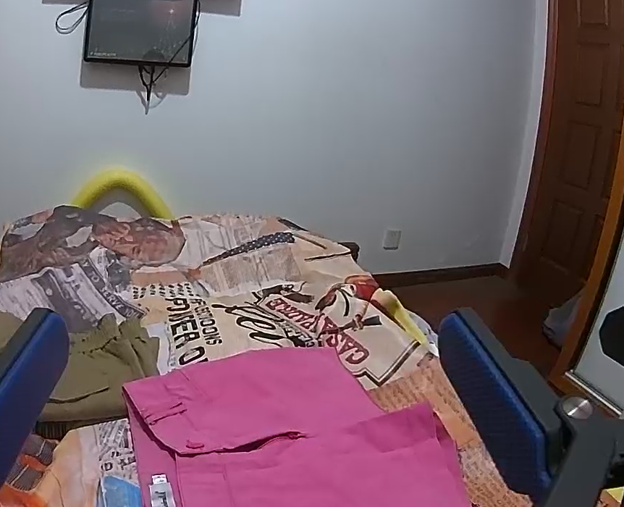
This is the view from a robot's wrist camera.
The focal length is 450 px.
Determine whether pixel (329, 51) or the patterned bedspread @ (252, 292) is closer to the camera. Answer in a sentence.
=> From the camera's viewpoint, the closer of pixel (329, 51) and the patterned bedspread @ (252, 292) is the patterned bedspread @ (252, 292).
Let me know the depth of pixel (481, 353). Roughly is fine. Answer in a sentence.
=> Pixel (481, 353) appears at a camera distance of 108 millimetres.
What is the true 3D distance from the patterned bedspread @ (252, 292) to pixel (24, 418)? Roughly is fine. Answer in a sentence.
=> The vector from the patterned bedspread @ (252, 292) to pixel (24, 418) has a length of 771 millimetres.
